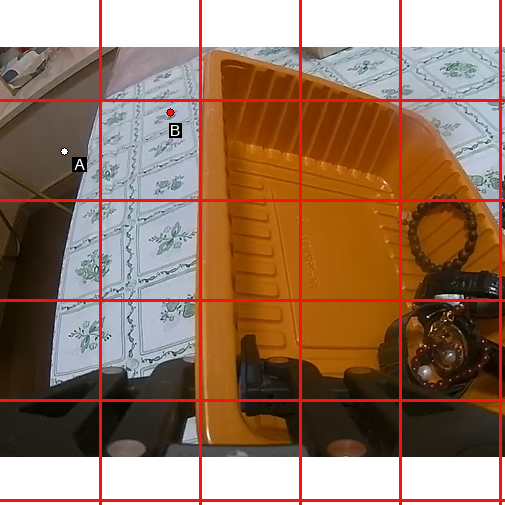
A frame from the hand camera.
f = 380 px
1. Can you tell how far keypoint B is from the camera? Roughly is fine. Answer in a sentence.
Keypoint B sits about 54 centimeters away.
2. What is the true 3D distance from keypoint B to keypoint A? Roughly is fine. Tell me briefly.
About 114 centimeters.
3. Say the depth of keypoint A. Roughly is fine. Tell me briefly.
About 143 centimeters from the camera.
